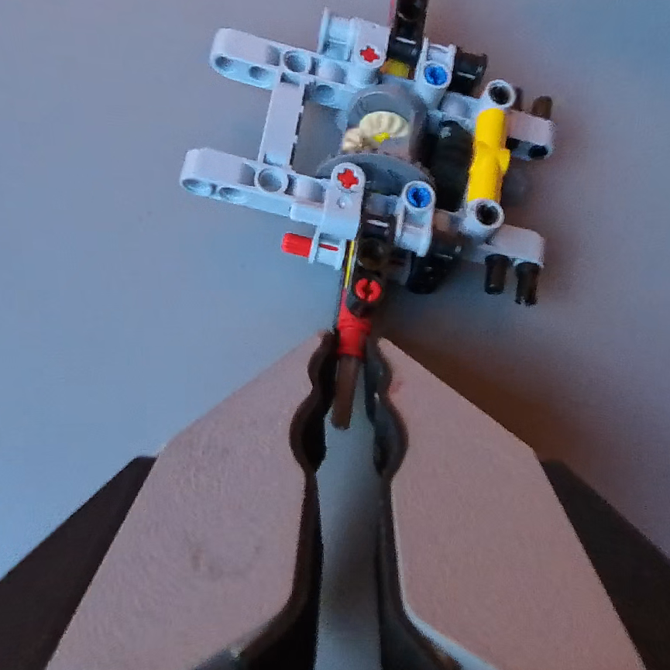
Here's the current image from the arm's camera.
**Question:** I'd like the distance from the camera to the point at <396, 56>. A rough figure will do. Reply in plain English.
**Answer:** From the viewpoint of this photo, the point at <396, 56> is 15cm away.

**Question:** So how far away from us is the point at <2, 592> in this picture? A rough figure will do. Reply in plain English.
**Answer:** The distance between the camera and the point at <2, 592> comes out to 7cm.

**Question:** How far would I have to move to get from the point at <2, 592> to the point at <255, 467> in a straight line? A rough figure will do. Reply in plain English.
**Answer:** Straight-line distance, the point at <2, 592> to the point at <255, 467>: 4cm.

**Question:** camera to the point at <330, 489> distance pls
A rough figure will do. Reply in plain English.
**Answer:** Relative to the camera, the point at <330, 489> sits at a depth of 15cm.

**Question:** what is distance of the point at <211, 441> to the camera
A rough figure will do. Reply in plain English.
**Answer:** The camera sees the point at <211, 441> at a depth of 10cm.

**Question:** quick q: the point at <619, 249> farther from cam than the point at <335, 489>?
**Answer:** yep

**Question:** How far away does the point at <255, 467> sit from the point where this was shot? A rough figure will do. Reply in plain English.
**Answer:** The distance between the camera and the point at <255, 467> comes out to 9cm.

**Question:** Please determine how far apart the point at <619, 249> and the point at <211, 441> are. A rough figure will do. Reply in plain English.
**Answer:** A string stretched from the point at <619, 249> to the point at <211, 441> would measure 13cm.

